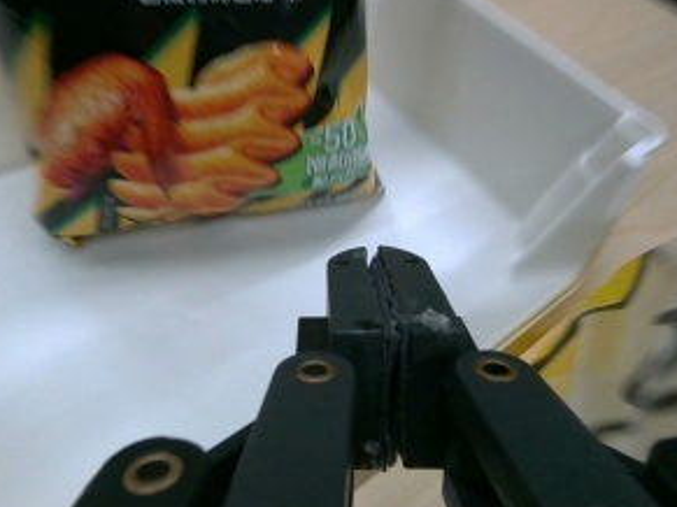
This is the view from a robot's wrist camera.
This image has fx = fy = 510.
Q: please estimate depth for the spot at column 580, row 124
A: roughly 8.9 in
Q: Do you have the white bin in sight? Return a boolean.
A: true
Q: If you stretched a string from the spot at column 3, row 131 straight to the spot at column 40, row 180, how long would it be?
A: roughly 2.4 in
